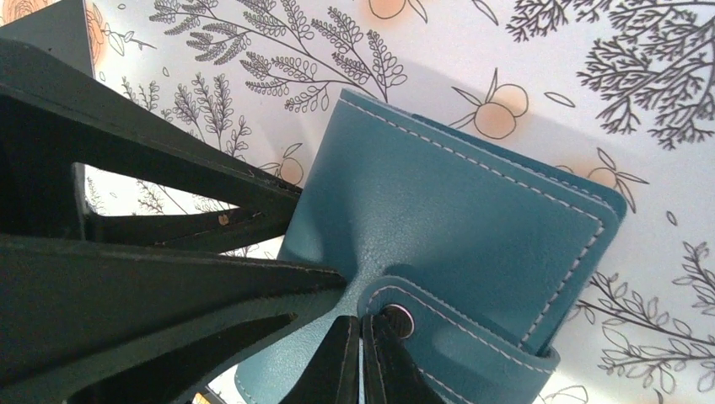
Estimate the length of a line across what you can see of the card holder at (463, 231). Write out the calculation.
True span: about 7.4 cm
Edge pixels: (284, 240), (551, 342)
Span in pixels = sqrt((551 - 284)^2 + (342 - 240)^2) = 286 px
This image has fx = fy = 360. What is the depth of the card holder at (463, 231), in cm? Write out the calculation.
Distance from the camera = focal length * true span / span in pixels = 360 * 7.4 / 286 = 9.3 cm
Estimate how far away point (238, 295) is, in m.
0.069
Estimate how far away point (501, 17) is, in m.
0.094
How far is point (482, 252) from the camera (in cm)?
8.4
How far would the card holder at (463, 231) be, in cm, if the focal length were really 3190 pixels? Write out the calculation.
Distance from the camera = focal length * true span / span in pixels = 3190 * 7.4 / 286 = 82.5 cm
